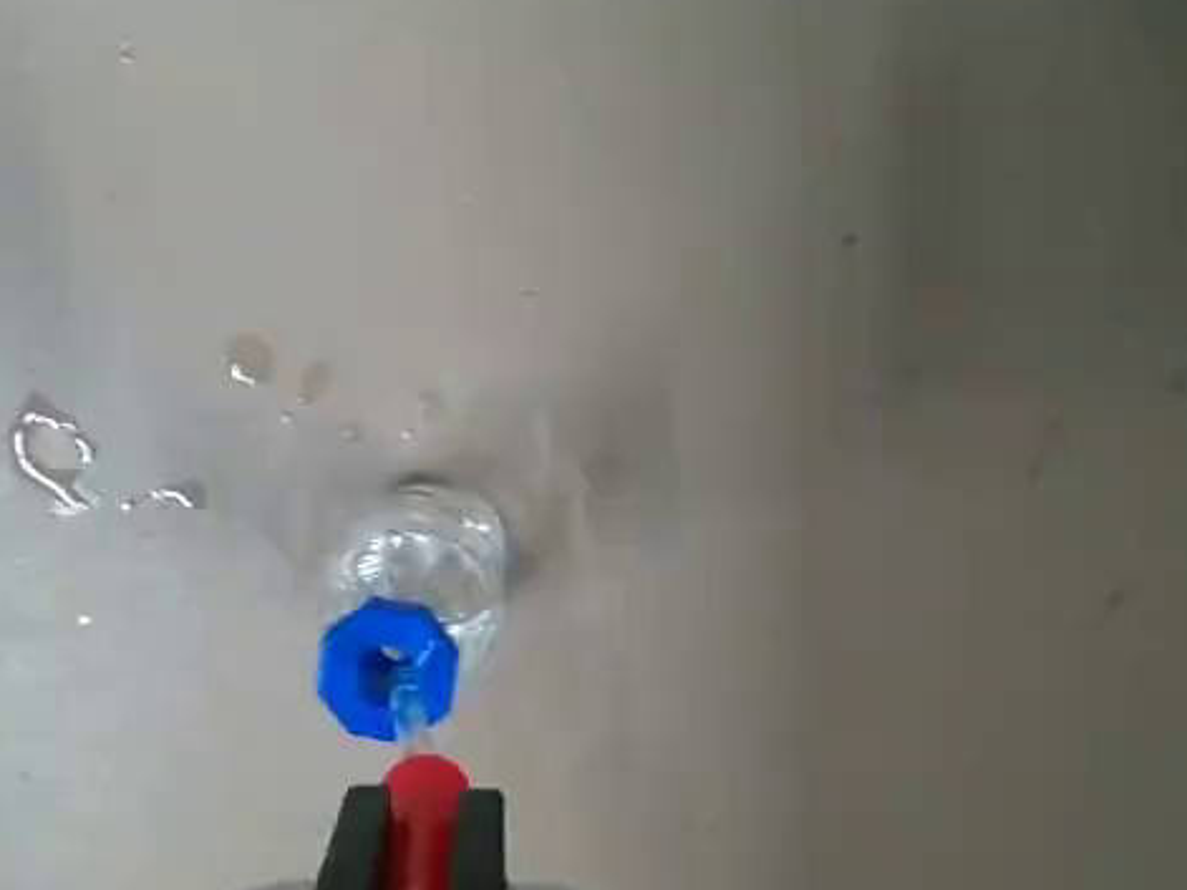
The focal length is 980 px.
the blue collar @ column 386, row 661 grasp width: 0.034 m
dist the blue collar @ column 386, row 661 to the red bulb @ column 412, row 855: 0.106 m
